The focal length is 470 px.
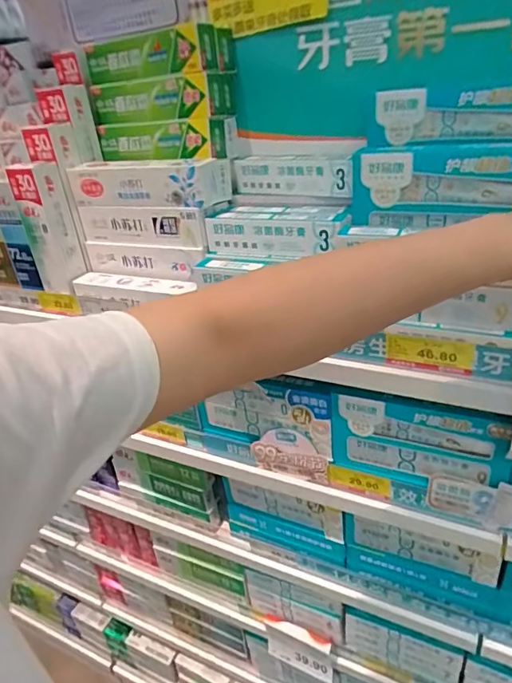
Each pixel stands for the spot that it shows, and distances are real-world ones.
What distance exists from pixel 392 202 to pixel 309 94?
23.6cm

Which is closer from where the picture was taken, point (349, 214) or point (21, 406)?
point (21, 406)

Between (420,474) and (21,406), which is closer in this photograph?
(21,406)

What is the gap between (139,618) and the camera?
4.106ft

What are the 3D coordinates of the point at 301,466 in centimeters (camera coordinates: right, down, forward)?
(6.6, 18.3, 69.4)

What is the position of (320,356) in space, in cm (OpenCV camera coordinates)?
(5.5, 1.3, 40.7)

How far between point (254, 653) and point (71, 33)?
4.656 ft

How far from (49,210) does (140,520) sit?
0.62m

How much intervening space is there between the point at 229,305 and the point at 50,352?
0.449 ft

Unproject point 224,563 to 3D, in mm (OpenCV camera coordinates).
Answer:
(-63, 444, 947)

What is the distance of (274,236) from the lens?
62.7 centimetres

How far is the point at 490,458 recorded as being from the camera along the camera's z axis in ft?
1.88

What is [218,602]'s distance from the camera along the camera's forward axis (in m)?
1.02

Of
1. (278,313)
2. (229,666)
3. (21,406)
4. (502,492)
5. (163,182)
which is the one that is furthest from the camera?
(229,666)

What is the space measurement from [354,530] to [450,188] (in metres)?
0.52

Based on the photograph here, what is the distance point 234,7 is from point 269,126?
0.19 meters

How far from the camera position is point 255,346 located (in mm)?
387

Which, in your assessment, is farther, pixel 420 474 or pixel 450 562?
pixel 450 562

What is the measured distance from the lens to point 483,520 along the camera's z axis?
600mm

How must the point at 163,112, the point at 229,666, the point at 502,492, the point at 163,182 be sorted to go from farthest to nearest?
the point at 229,666, the point at 163,112, the point at 163,182, the point at 502,492

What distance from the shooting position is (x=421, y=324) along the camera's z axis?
532 mm

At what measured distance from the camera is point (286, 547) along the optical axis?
2.718 ft
